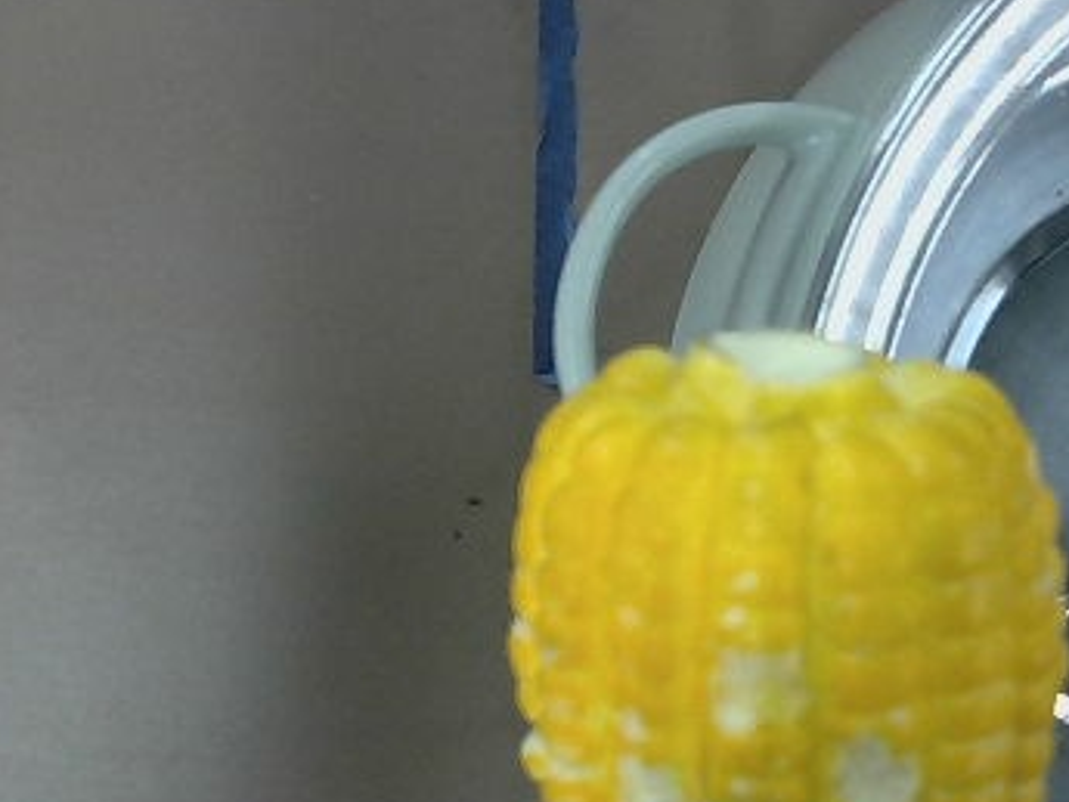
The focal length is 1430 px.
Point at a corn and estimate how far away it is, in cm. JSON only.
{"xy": [794, 682], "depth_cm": 12.1}
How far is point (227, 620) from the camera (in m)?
0.34
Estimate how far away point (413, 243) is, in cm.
34.4
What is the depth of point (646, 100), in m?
0.35
